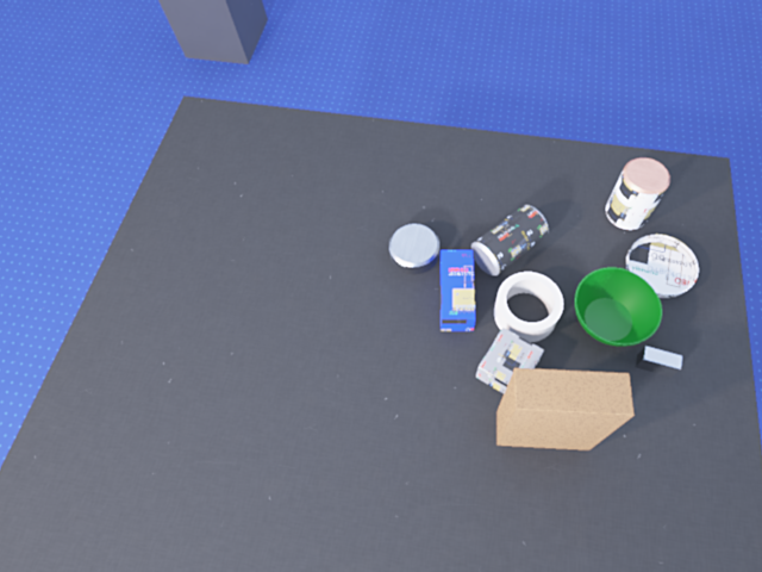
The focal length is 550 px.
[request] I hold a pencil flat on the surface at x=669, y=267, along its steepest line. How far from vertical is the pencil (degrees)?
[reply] 90
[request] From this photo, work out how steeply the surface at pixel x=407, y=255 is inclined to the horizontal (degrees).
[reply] 1
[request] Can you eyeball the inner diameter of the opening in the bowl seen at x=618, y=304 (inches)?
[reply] 5
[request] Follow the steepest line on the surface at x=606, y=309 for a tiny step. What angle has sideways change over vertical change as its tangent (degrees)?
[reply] 90
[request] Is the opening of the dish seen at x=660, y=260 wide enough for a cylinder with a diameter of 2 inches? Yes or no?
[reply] yes
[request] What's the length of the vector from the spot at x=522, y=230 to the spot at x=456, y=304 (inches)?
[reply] 7
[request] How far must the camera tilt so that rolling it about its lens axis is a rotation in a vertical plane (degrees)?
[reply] 62
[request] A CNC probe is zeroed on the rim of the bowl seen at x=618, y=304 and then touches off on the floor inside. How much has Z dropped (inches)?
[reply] 2
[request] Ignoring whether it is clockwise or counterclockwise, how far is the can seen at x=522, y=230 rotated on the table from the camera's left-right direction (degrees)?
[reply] 38
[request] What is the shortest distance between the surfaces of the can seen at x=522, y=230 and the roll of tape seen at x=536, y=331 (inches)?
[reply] 1
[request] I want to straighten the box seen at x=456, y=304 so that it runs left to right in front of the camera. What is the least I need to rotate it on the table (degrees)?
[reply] 88
